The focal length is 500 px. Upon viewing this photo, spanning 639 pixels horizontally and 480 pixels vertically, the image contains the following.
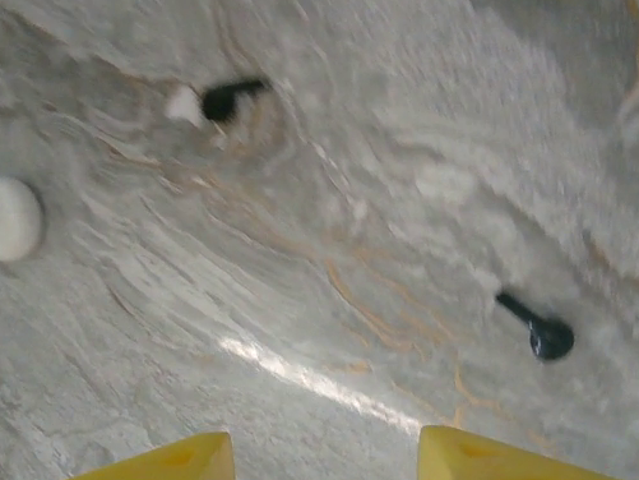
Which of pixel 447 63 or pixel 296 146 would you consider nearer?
pixel 447 63

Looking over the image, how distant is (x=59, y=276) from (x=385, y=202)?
0.20 metres

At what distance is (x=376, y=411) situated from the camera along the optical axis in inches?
8.69

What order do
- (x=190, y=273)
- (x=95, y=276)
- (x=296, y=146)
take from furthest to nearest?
(x=95, y=276), (x=190, y=273), (x=296, y=146)

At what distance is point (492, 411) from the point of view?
0.20m

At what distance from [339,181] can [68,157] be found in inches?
6.50

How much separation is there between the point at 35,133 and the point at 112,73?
0.07 metres

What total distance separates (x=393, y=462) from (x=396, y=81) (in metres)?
0.17

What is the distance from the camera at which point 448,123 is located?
0.656 feet

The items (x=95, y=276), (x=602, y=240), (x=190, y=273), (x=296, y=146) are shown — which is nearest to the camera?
(x=602, y=240)

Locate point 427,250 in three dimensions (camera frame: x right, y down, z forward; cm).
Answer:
(4.5, 0.5, 20.7)

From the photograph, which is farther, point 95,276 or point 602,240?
point 95,276

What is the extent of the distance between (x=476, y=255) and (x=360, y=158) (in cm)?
6.3

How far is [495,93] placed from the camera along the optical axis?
19.2 cm

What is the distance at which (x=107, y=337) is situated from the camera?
28.3 centimetres

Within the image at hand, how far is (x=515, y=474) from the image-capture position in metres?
0.07

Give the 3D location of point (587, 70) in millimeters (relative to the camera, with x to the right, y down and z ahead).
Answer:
(96, -60, 179)

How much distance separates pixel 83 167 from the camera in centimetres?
27.9

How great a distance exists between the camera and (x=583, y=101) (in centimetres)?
18.1

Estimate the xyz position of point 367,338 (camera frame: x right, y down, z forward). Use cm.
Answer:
(2.2, 4.4, 22.0)

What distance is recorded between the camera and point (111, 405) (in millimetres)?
286

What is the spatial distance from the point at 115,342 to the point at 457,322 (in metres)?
0.19

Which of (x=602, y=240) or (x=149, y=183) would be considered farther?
(x=149, y=183)
